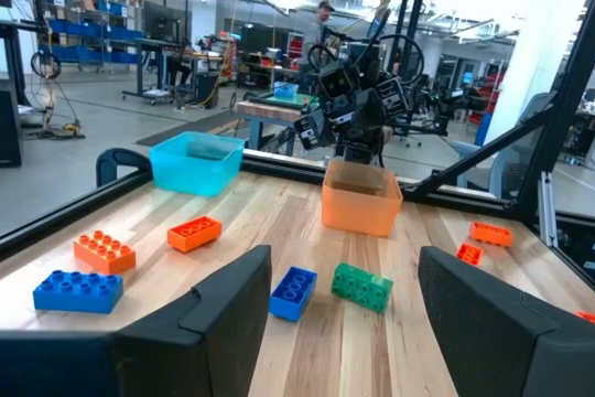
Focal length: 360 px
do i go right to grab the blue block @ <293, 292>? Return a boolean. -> false
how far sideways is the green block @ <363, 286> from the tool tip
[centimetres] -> 3.6 centimetres right
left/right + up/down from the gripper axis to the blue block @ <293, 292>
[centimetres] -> 3.7 centimetres left / 15.5 centimetres down
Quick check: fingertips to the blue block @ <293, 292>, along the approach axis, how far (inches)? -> about 8.4 inches
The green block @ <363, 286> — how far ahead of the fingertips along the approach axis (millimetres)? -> about 238 millimetres
